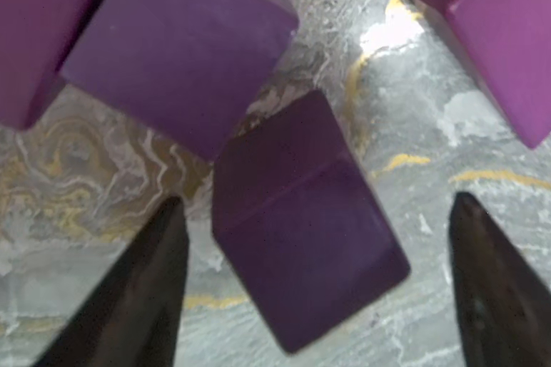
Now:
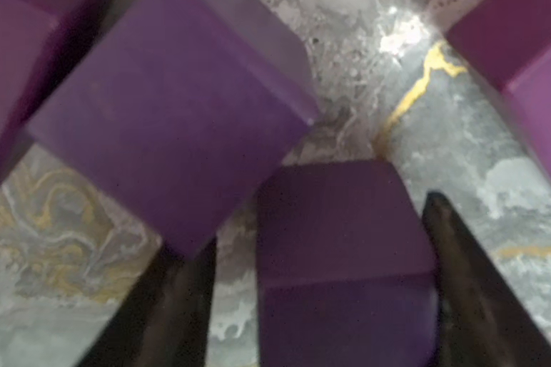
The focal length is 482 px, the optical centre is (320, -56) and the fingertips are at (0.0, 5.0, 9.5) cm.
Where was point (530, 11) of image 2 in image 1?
out of view
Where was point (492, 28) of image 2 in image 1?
out of view
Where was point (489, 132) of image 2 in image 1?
[445, 70]
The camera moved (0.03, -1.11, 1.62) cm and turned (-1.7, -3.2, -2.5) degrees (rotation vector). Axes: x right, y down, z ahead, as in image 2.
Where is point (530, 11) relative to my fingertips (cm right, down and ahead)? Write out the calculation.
In image 1: out of view, so can't triangulate
Estimated depth ~ 8.8 cm
Right of the camera = (x - centre x) * depth / focal length = (530 - 320) * 8.8 / 482 = 3.8 cm
Down from the camera = (y - centre y) * depth / focal length = (11 - (-56)) * 8.8 / 482 = 1.2 cm
From the fingertips = (right, down, depth) - fingertips = (3.8, 1.2, 8.8) - (0.0, 5.0, 9.5) = (3.8, -3.8, -0.7) cm
If I closed now, would that point be between the fingertips? no
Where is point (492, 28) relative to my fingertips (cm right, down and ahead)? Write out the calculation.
In image 1: out of view, so can't triangulate
Estimated depth ~ 9.1 cm
Right of the camera = (x - centre x) * depth / focal length = (492 - 320) * 9.1 / 482 = 3.2 cm
Down from the camera = (y - centre y) * depth / focal length = (28 - (-56)) * 9.1 / 482 = 1.6 cm
From the fingertips = (right, down, depth) - fingertips = (3.2, 1.6, 9.1) - (0.0, 5.0, 9.5) = (3.2, -3.4, -0.4) cm
If I closed now, would that point be between the fingertips? no
